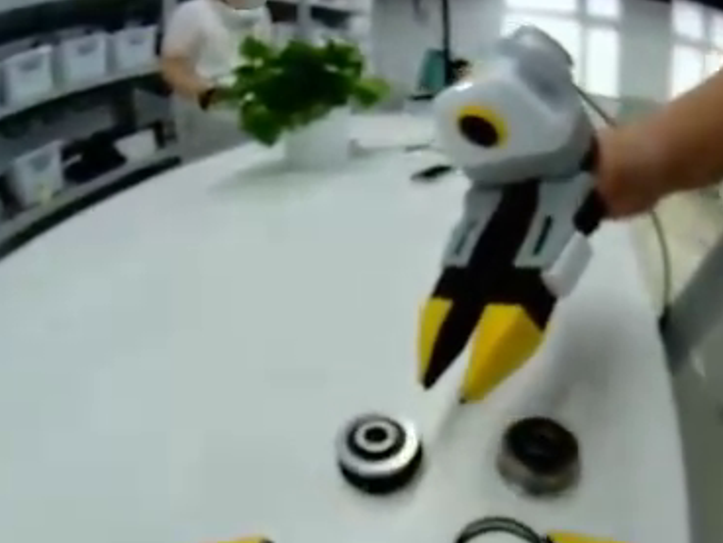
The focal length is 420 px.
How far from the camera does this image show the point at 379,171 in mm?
794

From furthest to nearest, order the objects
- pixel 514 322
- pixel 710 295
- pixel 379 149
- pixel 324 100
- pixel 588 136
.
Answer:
pixel 379 149 > pixel 324 100 > pixel 710 295 > pixel 588 136 > pixel 514 322

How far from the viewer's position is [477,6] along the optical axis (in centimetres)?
402.3

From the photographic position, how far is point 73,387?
0.279 meters

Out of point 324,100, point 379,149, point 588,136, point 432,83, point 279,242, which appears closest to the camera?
point 588,136

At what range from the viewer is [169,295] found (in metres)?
0.404

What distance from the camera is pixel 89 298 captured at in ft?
1.403

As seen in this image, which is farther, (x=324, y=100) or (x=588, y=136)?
(x=324, y=100)

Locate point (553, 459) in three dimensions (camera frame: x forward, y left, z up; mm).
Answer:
(166, -90, -86)

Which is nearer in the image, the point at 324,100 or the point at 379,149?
the point at 324,100

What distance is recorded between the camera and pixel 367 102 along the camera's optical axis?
32.09 inches

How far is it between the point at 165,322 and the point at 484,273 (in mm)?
283

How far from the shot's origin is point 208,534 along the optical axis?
164 mm

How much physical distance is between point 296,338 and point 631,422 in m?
0.242

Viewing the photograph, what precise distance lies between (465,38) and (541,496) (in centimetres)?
505.7

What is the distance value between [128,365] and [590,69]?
4955 millimetres

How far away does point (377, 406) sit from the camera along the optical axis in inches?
9.38

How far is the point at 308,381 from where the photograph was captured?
0.264 metres

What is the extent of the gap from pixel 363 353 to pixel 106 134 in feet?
8.562

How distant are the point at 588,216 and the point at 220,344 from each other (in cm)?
27.1

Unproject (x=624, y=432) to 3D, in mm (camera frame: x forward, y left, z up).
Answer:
(195, -154, -89)

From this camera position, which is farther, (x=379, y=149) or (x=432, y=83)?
(x=432, y=83)

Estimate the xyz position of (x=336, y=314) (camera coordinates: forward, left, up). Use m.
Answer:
(0.336, 0.021, -0.035)
